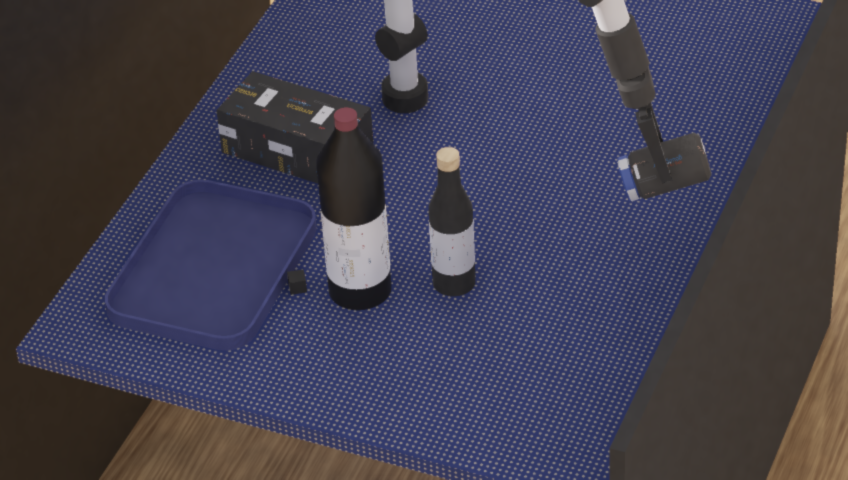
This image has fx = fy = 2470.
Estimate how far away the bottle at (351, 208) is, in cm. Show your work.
True span ≈ 8.6 cm
Edge pixels: (321, 211), (385, 206)
Apparent span = sqrt((385 - 321)^2 + (211 - 206)^2) = 64 px
Distance = focal length * true span / apparent span = 2470 * 8.6 / 64 = 331.9 cm
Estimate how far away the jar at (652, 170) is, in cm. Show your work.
True span ≈ 11.6 cm
Edge pixels: (622, 180), (705, 155)
Apparent span = sqrt((705 - 622)^2 + (180 - 155)^2) = 87 px
Distance = focal length * true span / apparent span = 2470 * 11.6 / 87 = 329.3 cm
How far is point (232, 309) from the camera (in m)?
3.41
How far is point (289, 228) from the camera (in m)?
3.53
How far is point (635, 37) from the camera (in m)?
3.21
